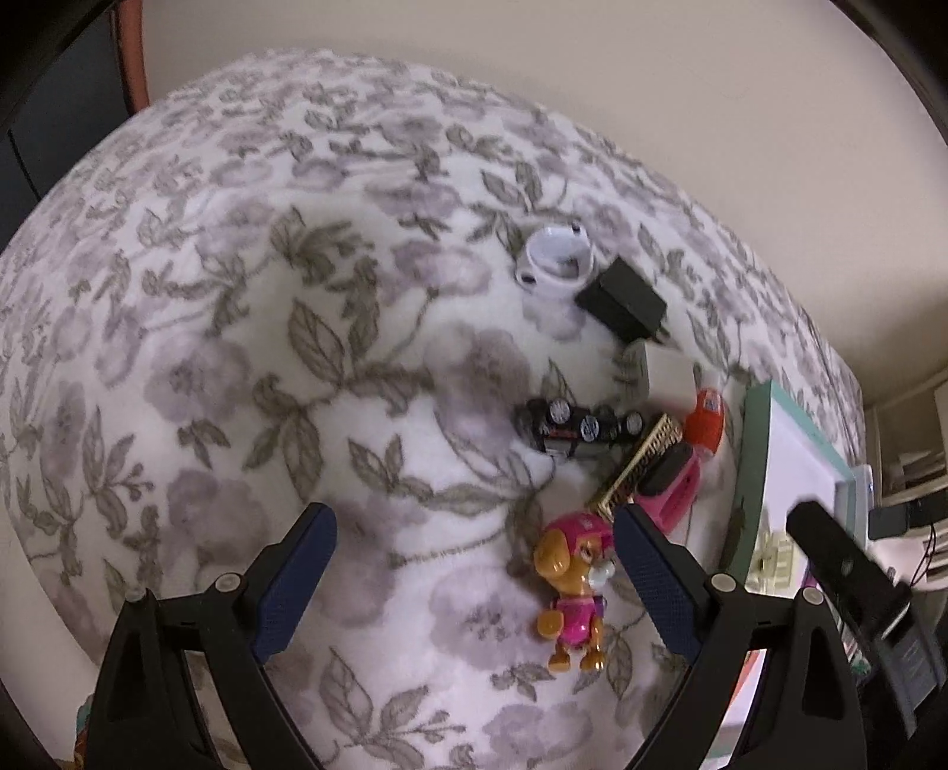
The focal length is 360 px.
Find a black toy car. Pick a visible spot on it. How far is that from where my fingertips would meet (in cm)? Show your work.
Where the fingertips would meet: at (471, 502), depth ≈ 13.1 cm
Black toy car: at (561, 429), depth ≈ 16.8 cm
Ahead = object depth - fingertip depth = 16.8 - 13.1 = 3.7 cm
Right of the fingertips ≈ 4.2 cm
Down from the fingertips ≈ -2.4 cm
Straight-line distance = sqrt(ahead^2 + right^2 + down^2) = sqrt(3.7^2 + 4.2^2 + (-2.4)^2) = 6.1 cm
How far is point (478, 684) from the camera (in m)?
0.144
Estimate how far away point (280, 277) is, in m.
0.192
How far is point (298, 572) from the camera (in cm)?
8.1
